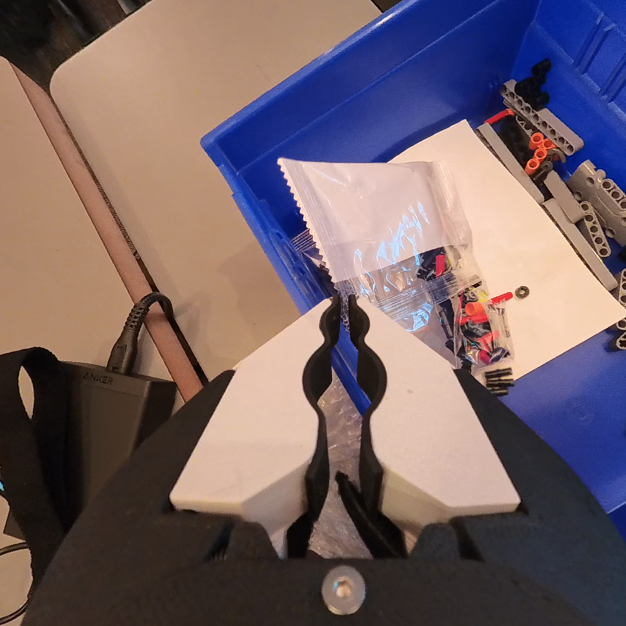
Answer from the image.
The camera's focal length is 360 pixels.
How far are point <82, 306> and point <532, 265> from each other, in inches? approximately 11.9 in
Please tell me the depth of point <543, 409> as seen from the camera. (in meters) approximately 0.207 m
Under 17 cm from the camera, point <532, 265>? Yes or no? no
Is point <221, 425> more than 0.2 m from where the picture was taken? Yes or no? no
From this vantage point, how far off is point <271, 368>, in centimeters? approximately 9.6 cm
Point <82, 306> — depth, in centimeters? approximately 26.5 cm
